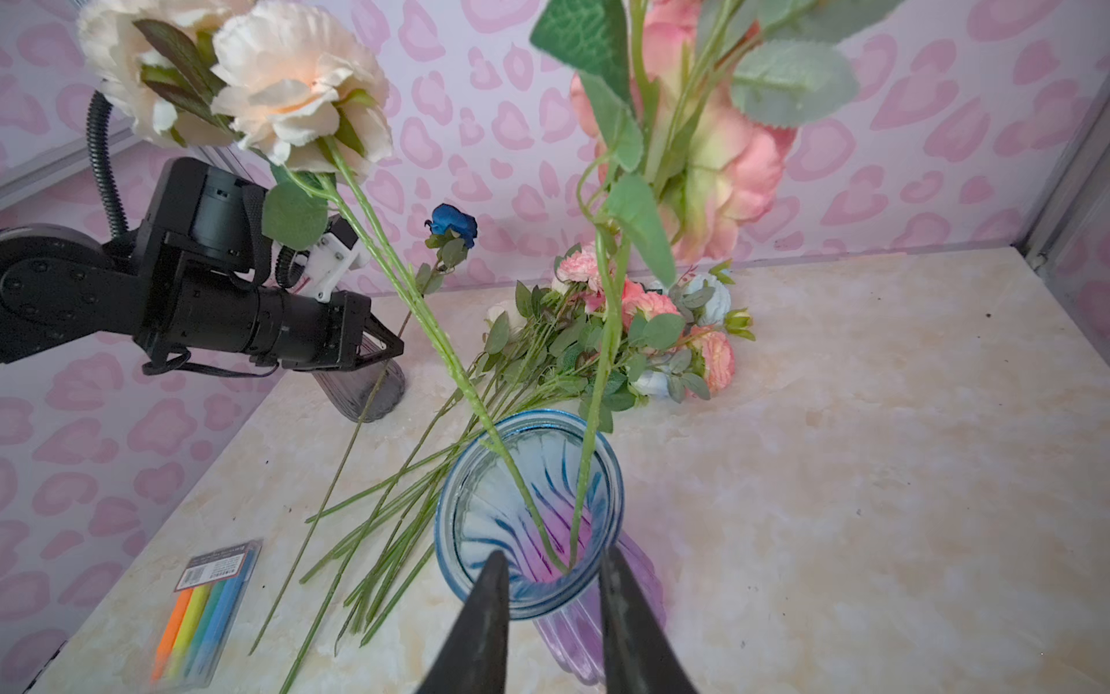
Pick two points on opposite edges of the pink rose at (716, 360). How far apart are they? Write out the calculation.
True size ≈ 5.9 cm
Edges: (704, 332), (727, 385)
Size in the image = √((727 − 704)² + (385 − 332)²) = 58 px
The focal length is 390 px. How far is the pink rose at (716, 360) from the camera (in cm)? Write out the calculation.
Distance from the camera = focal length × true size ÷ size in the image = 390 × 5.9 ÷ 58 = 39.7 cm
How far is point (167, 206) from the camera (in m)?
0.260
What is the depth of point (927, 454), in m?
0.351
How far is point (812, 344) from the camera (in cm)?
45.8
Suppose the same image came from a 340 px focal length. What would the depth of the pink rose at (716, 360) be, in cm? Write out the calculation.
Distance from the camera = focal length × true size ÷ size in the image = 340 × 5.9 ÷ 58 = 34.6 cm
